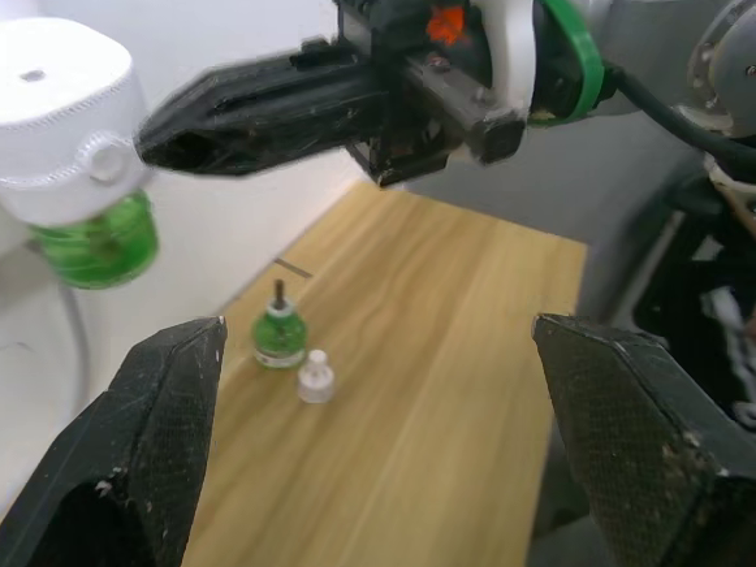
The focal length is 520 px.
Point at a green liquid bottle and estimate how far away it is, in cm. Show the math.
Location: (107, 250)
Edges: (50, 264), (155, 229)
Size in pixels = √((155 − 50)² + (264 − 229)²) = 111 px
Actual size ≈ 4.0 cm
Depth = focal length × actual size / size in pixels = 520 × 4.0 / 111 = 18.7 cm
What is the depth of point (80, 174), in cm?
15.9
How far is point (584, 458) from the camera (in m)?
0.082
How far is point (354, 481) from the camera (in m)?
0.341
